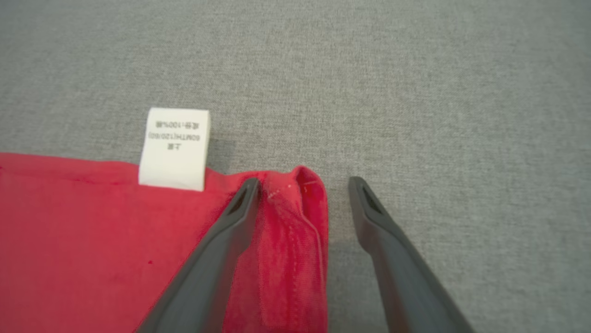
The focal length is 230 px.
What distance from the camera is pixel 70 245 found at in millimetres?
95

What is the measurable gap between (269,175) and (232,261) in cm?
4.1

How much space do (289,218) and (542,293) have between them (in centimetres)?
10.5

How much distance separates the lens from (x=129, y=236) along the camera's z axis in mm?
96

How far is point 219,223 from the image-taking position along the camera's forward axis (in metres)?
0.078

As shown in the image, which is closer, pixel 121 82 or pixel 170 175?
pixel 170 175

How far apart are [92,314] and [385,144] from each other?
143 mm

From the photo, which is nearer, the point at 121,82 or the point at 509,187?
the point at 509,187

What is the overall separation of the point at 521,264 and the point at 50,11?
356 millimetres

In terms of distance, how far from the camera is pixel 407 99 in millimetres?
120

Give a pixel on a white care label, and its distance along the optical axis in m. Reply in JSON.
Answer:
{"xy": [175, 147], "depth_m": 0.091}

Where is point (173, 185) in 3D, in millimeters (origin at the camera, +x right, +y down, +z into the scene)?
(-51, 8, 95)

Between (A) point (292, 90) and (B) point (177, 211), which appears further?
(A) point (292, 90)

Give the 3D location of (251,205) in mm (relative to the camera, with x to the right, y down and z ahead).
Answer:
(-17, 15, 88)

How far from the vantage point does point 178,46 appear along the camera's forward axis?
0.143 metres

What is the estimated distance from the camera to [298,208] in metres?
0.088

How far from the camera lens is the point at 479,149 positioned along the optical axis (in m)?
0.107

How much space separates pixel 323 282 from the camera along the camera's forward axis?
85mm
